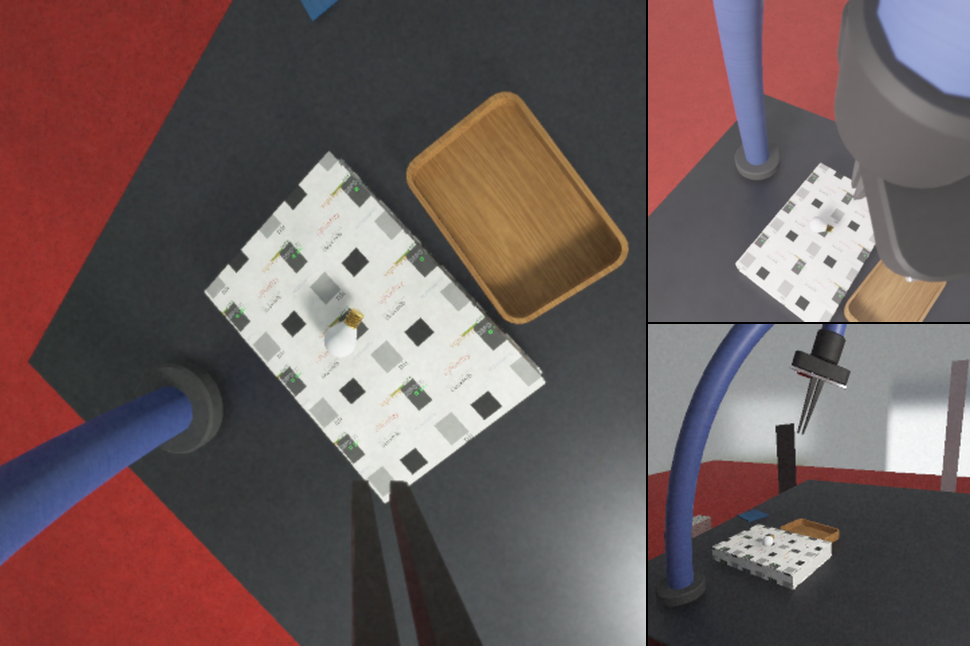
**Roughly how far is the surface at 603,248 from the bulb at pixel 343,335 in the actual scene? Tell me briefly.**
Roughly 197 mm in a straight line.

**Now find how far the tray at pixel 516,209 is from the book at pixel 405,331. Tell me briefly.**
approx 123 mm

**quick q: the book at pixel 405,331 farther from cam than the surface at 178,556?**
No

**Could you check which is nearer to the camera, the surface at 143,516 or the tray at pixel 516,209? Tell me briefly.**
It looks like the tray at pixel 516,209 is nearer.

**Depth to the bulb at pixel 343,335, please. Tell me briefly.**
About 379 mm.

